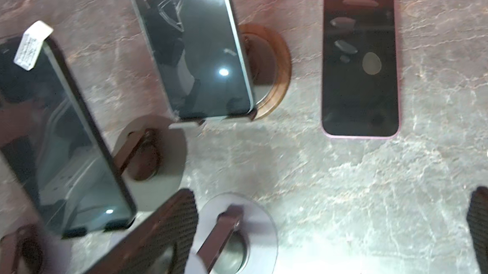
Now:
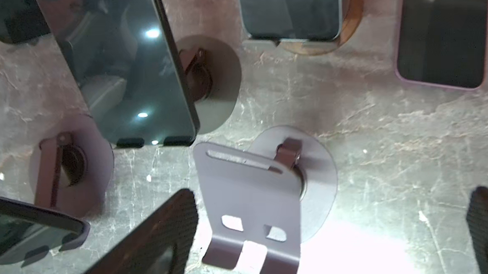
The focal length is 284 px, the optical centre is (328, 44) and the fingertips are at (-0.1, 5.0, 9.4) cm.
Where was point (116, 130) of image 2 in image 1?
[62, 222]
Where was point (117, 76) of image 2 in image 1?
[55, 174]
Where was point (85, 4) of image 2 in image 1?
[19, 116]
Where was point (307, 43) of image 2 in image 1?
[225, 120]
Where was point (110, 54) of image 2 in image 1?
[47, 156]
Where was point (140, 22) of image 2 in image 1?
[69, 126]
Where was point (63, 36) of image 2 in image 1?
[3, 145]
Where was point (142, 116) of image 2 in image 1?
[83, 207]
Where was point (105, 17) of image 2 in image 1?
[38, 126]
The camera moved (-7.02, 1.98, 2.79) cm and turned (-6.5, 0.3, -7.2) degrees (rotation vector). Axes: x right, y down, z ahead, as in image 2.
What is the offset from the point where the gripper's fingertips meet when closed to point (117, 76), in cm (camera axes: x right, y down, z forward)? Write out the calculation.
In image 1: (55, 174)
Lens distortion: small
Corrected for the turn = (55, 174) rotated by (6.5, -0.3, 7.2) degrees = (51, 104)
Parallax in x = 51 - 117 = -66 px
Pixels from centre = 51 - 328 = -277 px
Depth = (focal length × move right - pixels from centre × move ahead) / parallax = (284 × (-7.02) - (-277) × 2.79) / (-66) = (-1993.68 - (-772.83)) / (-66) = -1220.85 / (-66) = 18.5 cm
Right of the camera ≈ -13.8 cm
Down from the camera ≈ 1.9 cm
Offset = (right, down, depth) - fingertips = (-13.8, 1.9, 18.5) - (-0.1, 5.0, 9.4) = (-13.7, -3.1, 9.1) cm
Between the fingers? no
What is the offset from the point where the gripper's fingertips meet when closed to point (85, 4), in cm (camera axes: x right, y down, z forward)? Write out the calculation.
In image 1: (19, 116)
Lens distortion: small
Corrected for the turn = (19, 116) rotated by (6.5, -0.3, 7.2) degrees = (16, 44)
Parallax in x = 16 - 85 = -69 px
Pixels from centre = 16 - 328 = -312 px
Depth = (focal length × move right - pixels from centre × move ahead) / parallax = (284 × (-7.02) - (-312) × 2.79) / (-69) = (-1993.68 - (-870.48)) / (-69) = -1123.2 / (-69) = 16.3 cm
Right of the camera ≈ -14.0 cm
Down from the camera ≈ -2.1 cm
Offset = (right, down, depth) - fingertips = (-14.0, -2.1, 16.3) - (-0.1, 5.0, 9.4) = (-13.9, -7.1, 6.9) cm
Between the fingers? no
